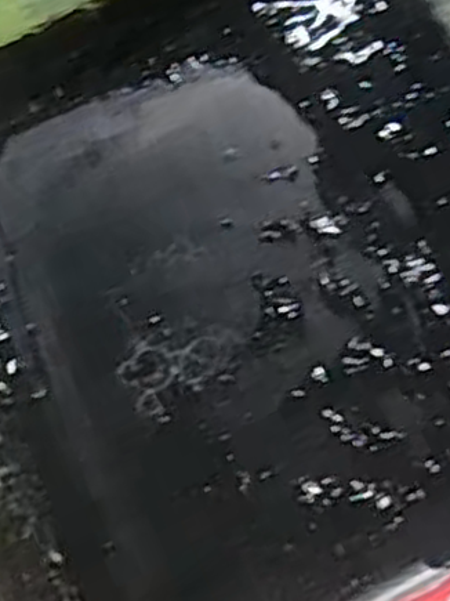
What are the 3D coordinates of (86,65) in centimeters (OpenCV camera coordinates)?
(-4.6, -7.7, 31.2)

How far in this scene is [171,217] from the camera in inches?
12.48

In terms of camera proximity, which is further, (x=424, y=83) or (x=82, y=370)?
(x=82, y=370)

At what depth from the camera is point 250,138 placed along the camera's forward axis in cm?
30.9

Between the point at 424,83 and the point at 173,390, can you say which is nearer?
the point at 424,83

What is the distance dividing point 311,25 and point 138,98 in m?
0.06

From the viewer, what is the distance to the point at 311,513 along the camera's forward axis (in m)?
0.32

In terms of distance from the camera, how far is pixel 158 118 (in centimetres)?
31.3

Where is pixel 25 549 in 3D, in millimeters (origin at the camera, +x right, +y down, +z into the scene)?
(-63, 77, 328)

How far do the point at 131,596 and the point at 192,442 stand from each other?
0.05 m

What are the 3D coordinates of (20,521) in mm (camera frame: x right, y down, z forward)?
(-66, 69, 330)

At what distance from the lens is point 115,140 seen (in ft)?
1.04

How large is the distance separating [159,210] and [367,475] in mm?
106

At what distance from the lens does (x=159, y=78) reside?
1.021ft

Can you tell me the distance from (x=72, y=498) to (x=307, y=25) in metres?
0.17

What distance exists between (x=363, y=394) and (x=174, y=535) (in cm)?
7.6

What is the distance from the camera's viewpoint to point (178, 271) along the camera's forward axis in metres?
0.32

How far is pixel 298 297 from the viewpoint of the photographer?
313mm

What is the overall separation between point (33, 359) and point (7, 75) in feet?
0.31

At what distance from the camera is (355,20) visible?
294 millimetres
